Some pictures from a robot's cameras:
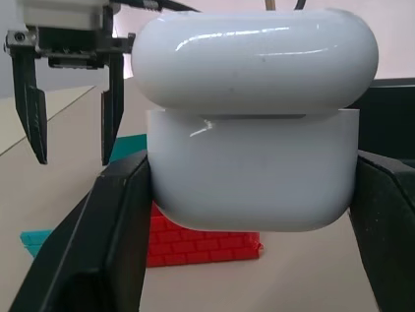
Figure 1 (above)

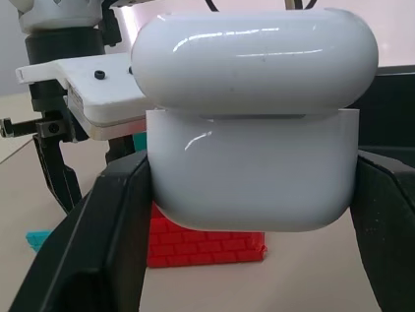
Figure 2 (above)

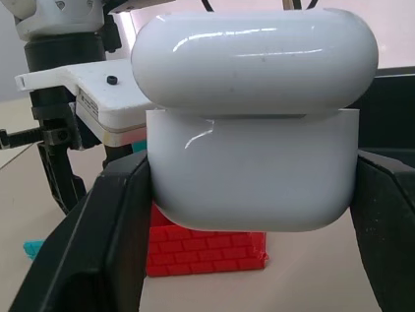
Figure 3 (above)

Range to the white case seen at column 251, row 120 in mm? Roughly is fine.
84 mm
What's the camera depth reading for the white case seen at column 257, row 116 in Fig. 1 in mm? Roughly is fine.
83 mm
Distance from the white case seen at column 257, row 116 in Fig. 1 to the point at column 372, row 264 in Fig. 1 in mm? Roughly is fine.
40 mm
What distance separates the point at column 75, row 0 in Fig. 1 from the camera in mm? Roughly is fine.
188 mm
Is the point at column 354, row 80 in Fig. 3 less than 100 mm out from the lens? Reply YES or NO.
YES
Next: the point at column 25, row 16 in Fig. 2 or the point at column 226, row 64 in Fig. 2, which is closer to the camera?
the point at column 226, row 64 in Fig. 2
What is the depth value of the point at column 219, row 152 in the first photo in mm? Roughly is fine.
84 mm
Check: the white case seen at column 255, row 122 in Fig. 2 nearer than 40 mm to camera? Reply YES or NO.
NO
